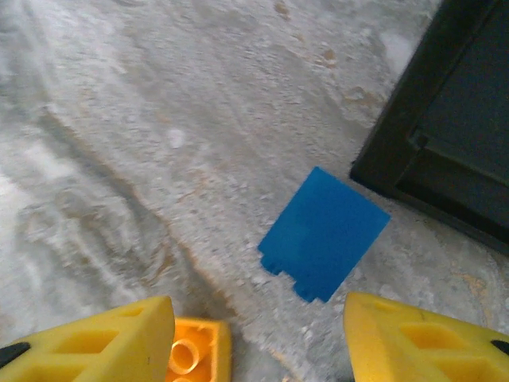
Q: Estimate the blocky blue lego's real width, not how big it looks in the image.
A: approx. 0.031 meters
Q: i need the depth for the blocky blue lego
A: approx. 0.111 meters
